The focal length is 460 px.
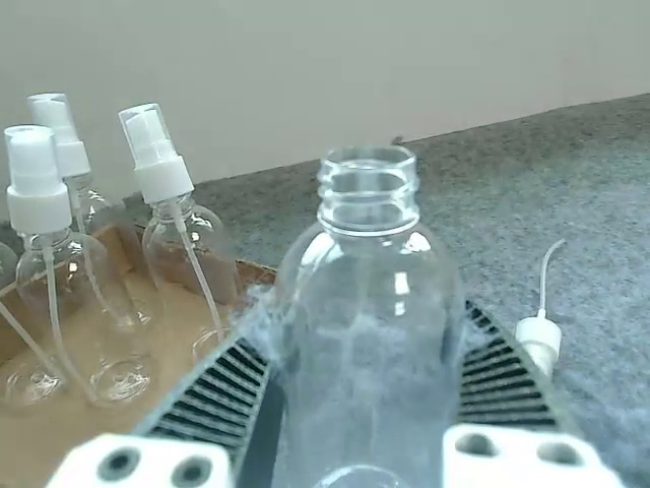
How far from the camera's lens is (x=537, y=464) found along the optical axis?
7.2cm

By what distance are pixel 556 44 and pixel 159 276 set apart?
1.530 ft

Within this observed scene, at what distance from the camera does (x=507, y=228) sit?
35.4cm

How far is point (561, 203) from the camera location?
373 mm

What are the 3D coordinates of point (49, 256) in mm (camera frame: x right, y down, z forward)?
(-124, 7, 207)

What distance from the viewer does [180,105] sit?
1.357 ft

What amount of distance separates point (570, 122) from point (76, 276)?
1.635 feet

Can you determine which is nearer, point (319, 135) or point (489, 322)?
point (489, 322)

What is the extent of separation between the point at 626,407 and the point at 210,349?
0.733 feet

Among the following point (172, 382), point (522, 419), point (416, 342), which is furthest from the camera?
point (172, 382)

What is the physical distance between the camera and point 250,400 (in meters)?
0.096

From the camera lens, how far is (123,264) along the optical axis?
0.338 metres

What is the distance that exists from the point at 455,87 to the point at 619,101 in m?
0.221

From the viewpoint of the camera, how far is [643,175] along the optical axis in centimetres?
39.8

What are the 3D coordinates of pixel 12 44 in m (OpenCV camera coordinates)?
(-0.245, -0.155, 0.358)

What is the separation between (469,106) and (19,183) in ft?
1.408

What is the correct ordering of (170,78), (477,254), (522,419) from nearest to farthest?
(522,419) < (477,254) < (170,78)

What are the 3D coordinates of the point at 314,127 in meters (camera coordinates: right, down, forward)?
(-0.010, -0.114, 0.457)

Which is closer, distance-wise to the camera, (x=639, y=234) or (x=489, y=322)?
(x=489, y=322)

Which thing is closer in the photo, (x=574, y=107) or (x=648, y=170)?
(x=648, y=170)

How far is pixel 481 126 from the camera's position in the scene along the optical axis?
0.512 meters

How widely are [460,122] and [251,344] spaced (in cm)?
44.8

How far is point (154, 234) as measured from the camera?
0.712 feet
